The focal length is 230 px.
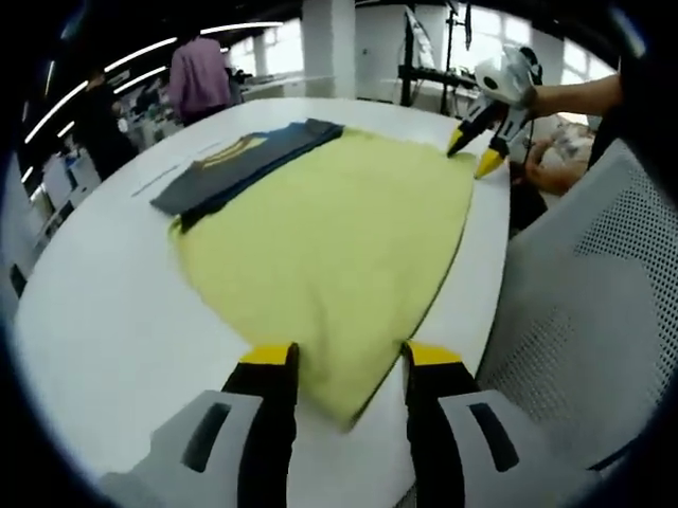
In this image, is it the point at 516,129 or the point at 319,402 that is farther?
the point at 516,129

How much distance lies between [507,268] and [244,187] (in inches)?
11.73

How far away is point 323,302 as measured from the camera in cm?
14.5

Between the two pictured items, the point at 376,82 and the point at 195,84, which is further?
the point at 376,82

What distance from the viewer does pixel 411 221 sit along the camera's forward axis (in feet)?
0.661

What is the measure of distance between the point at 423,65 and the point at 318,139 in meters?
0.679

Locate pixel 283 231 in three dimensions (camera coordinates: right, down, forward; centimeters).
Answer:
(-5.7, -1.6, 19.3)

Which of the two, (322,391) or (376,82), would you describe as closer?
(322,391)

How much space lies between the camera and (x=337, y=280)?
0.157 metres

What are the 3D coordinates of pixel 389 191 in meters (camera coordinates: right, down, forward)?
(0.044, -0.063, 0.236)

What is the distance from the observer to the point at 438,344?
0.124 metres

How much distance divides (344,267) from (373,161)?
184mm

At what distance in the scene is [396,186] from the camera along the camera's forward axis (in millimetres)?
242

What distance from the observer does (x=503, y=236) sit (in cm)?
18.9

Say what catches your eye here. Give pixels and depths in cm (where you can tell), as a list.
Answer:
- grey mesh chair [593,295]
- yellow garment [327,245]: 18.1 cm
- pink shirt [200,75]
- dark blue folded garment [243,160]: 30.2 cm
- round white table [95,318]

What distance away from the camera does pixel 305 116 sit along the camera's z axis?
0.505m

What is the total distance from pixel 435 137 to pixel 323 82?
3877mm

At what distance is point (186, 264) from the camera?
16.6 cm
